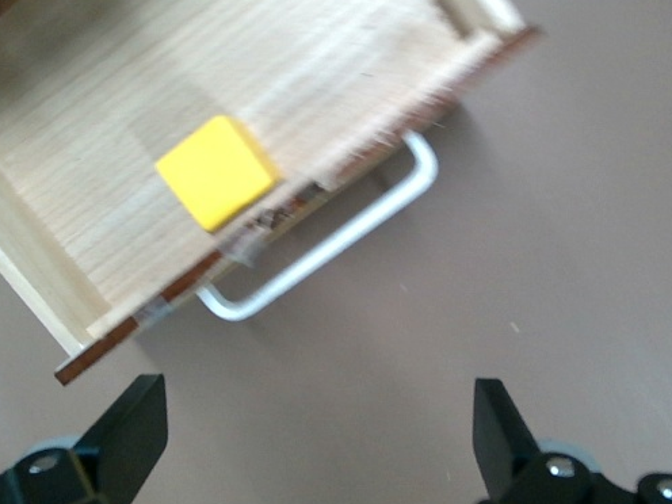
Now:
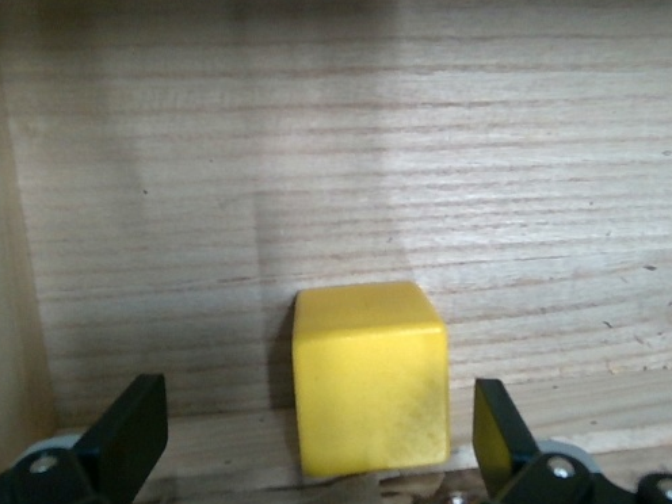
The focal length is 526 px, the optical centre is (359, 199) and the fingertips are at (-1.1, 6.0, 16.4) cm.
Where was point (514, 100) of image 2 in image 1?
out of view
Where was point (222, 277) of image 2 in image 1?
[141, 179]
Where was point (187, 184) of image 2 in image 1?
[95, 142]
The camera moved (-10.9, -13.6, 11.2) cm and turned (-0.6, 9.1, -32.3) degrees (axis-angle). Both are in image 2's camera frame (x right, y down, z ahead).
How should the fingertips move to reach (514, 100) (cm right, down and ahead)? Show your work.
In image 1: out of view, so can't triangulate
Depth ≈ 20.5 cm
Right of the camera = (x - centre x) * depth / focal length = (514 - 359) * 20.5 / 526 = 6.0 cm
Down from the camera = (y - centre y) * depth / focal length = (100 - 199) * 20.5 / 526 = -3.9 cm
From the fingertips = (right, down, depth) - fingertips = (6.0, -3.9, 20.5) - (-1.1, 6.0, 16.4) = (7.1, -9.9, 4.1) cm
Between the fingers? no
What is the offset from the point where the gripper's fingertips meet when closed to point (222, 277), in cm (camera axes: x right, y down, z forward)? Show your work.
In image 1: (141, 179)
Lens distortion: small
Without the rotation = (141, 179) rotated by (0.6, -9.1, 32.3) degrees = (91, 25)
Disparity in y = 25 - 277 = -252 px
Pixels from centre = 25 - 199 = -174 px
Depth = (focal length * move down - pixels from centre * move ahead) / disparity = (526 * (-13.6) - (-174) * 11.2) / (-252) = (-7153.6 - (-1948.8)) / (-252) = -5204.8 / (-252) = 20.7 cm
Right of the camera = (x - centre x) * depth / focal length = (222 - 359) * 20.7 / 526 = -5.4 cm
Down from the camera = (y - centre y) * depth / focal length = (277 - 199) * 20.7 / 526 = 3.1 cm
From the fingertips = (right, down, depth) - fingertips = (-5.4, 3.1, 20.7) - (-1.1, 6.0, 16.4) = (-4.3, -2.9, 4.3) cm
Between the fingers? no
